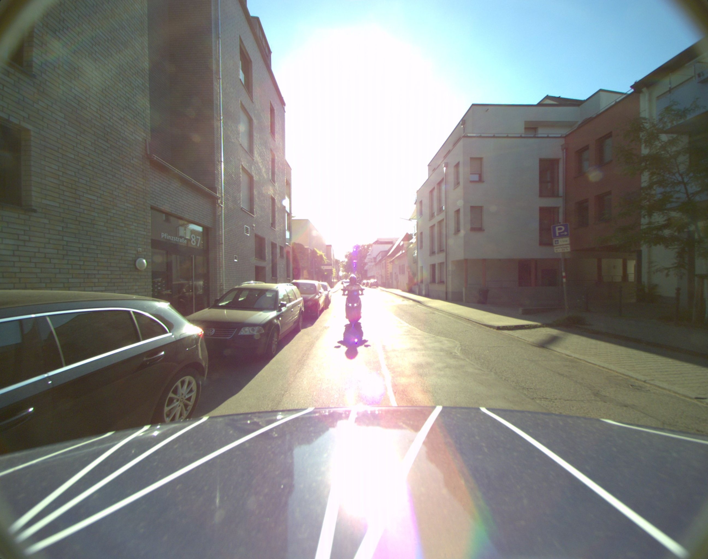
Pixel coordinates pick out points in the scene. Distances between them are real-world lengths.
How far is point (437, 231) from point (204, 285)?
16.0 metres

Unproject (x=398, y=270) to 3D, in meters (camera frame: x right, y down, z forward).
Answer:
(6.37, -1.65, 36.31)

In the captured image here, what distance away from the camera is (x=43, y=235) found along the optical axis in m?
4.03

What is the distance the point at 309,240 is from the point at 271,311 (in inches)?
1026

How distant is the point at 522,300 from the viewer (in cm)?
1509

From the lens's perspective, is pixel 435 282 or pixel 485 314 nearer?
pixel 485 314

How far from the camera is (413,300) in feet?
64.3

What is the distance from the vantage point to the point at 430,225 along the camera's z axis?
809 inches

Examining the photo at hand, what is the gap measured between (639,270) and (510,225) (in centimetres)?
584

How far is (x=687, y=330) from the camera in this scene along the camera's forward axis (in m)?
6.70

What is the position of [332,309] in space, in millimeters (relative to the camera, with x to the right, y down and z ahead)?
(-1365, 1586, 14539)

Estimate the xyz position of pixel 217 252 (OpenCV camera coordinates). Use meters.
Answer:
(-5.05, -1.10, 9.13)

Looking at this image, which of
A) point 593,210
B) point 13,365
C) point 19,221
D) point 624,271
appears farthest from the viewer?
point 624,271

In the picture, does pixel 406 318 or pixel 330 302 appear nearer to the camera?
pixel 406 318

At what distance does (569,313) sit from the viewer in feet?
32.5

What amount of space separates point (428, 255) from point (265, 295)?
17447 mm

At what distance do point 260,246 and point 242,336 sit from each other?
10524 millimetres

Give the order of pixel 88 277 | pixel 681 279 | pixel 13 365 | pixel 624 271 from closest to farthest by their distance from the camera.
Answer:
pixel 13 365 → pixel 88 277 → pixel 681 279 → pixel 624 271

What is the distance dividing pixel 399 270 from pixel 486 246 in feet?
67.3

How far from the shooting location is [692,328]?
6.71m

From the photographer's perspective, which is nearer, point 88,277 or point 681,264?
point 88,277

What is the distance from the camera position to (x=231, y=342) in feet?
13.9

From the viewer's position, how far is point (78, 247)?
455 cm
